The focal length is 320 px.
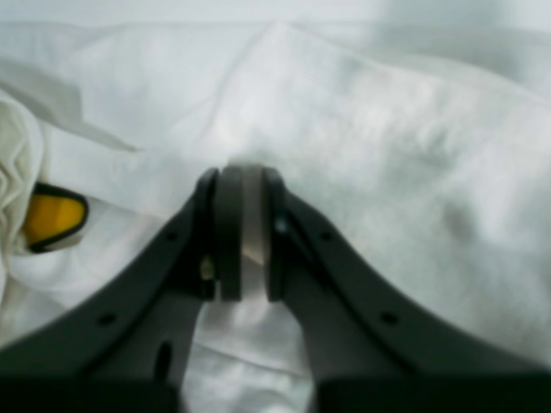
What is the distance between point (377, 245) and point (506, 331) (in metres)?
0.050

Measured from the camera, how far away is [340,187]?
0.121 meters

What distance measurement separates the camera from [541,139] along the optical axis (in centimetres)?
11.5

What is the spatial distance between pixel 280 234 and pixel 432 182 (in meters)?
0.063

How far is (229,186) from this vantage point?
0.099 meters

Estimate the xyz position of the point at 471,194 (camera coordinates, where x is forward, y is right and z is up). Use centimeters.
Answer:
(11.6, 6.8, 0.4)

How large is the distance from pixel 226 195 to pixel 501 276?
0.098 m

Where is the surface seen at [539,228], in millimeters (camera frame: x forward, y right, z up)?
(113, 89, -7)

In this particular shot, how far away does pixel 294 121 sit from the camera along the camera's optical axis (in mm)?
124

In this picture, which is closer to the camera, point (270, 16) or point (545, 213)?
point (545, 213)

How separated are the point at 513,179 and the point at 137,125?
14.5 centimetres

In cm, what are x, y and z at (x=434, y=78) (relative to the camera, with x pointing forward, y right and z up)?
(12.0, 5.8, 4.7)

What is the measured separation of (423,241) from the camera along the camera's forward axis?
0.385 feet

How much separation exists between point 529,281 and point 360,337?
88mm

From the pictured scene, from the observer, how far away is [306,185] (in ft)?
0.399

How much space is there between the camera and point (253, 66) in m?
0.125

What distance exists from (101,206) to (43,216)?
0.027 meters

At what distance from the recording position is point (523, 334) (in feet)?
0.368

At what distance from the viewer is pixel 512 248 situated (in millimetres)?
114
